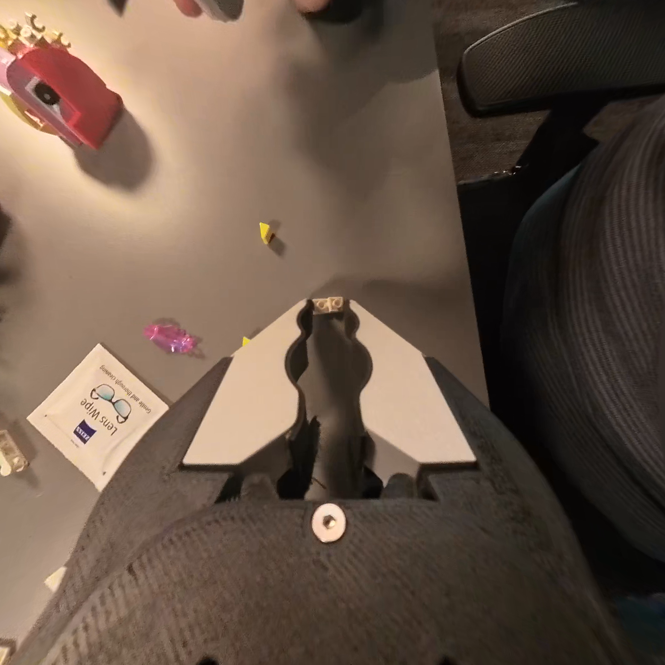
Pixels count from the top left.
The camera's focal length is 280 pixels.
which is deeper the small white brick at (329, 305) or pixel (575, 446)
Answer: pixel (575, 446)
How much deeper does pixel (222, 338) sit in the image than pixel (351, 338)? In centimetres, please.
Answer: 2.2cm
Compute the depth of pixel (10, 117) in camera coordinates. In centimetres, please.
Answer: 16.5cm
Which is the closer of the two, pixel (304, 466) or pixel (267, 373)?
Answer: pixel (267, 373)
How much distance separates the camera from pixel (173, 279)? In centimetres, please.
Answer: 15.5cm
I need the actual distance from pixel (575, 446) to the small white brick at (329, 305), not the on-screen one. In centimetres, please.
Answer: 19.6cm
